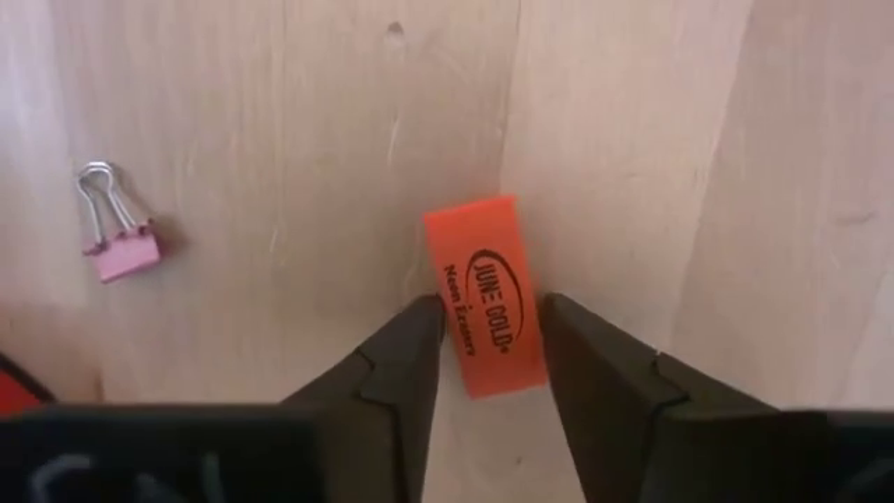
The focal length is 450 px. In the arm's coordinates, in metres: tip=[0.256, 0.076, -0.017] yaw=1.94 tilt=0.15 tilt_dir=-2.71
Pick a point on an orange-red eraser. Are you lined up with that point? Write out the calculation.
Orange-red eraser: at (482, 287)
Where the gripper would land: (489, 327)
Gap right in the image ≈ -0.003 m
Gap up in the image ≈ 0.013 m
Image right, in the arm's axes = (cos(yaw), sin(yaw)) = (cos(1.94), sin(1.94)) = (-0.361, 0.933)
Image up, in the arm's axes = (-sin(yaw), cos(yaw)) = (-0.933, -0.361)
Move = gap right × image right + gap up × image up = -0.003 × (-0.361, 0.933) + 0.013 × (-0.933, -0.361) = (-0.011, -0.007) m
New position = tip + move = (0.256, 0.076) + (-0.011, -0.007) = (0.245, 0.069) m
Distance to move = √((-0.011)² + (-0.007)²) = 0.013 m
Lined up (within 0.02 m)? 0.013 < 0.02, so yes
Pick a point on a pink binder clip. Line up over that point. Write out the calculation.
Pink binder clip: at (115, 241)
Where the gripper would land: (489, 327)
Gap right in the image ≈ -0.083 m
Gap up in the image ≈ 0.021 m
Image right, in the arm's axes = (cos(yaw), sin(yaw)) = (cos(1.94), sin(1.94)) = (-0.361, 0.933)
Image up, in the arm's axes = (-sin(yaw), cos(yaw)) = (-0.933, -0.361)
Move = gap right × image right + gap up × image up = -0.083 × (-0.361, 0.933) + 0.021 × (-0.933, -0.361) = (0.010, -0.085) m
New position = tip + move = (0.256, 0.076) + (0.010, -0.085) = (0.266, -0.009) m
Distance to move = √(0.010² + (-0.085)²) = 0.086 m
Lined up before the move (within 0.02 m)? 0.086 ≥ 0.02, so no
